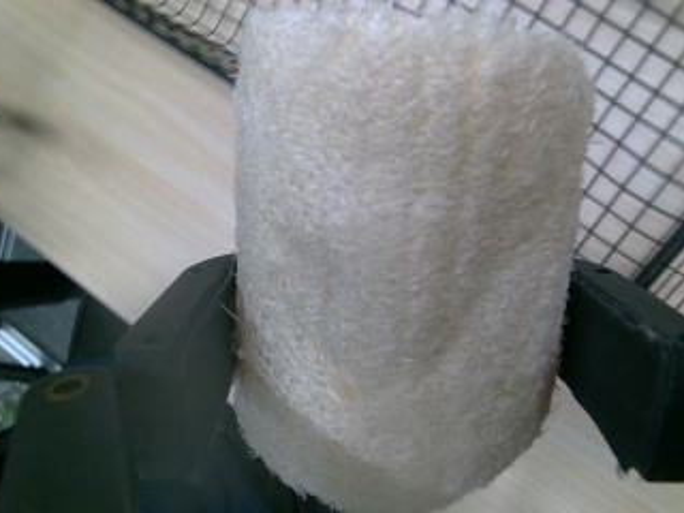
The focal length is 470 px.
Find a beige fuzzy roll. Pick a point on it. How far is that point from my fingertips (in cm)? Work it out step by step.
Where the fingertips would meet: pixel (388, 283), depth ≈ 11.2 cm
Beige fuzzy roll: pixel (413, 118), depth ≈ 5.9 cm
Forward = object depth - fingertip depth = 5.9 - 11.2 = -5.3 cm
Right of the fingertips ≈ -0.1 cm
Down from the fingertips ≈ -2.4 cm
Distance = sqrt(forward^2 + right^2 + down^2) = sqrt((-5.3)^2 + (-0.1)^2 + (-2.4)^2) = 5.8 cm
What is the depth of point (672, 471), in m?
0.07
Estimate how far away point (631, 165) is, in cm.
20.8
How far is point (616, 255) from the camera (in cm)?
21.7
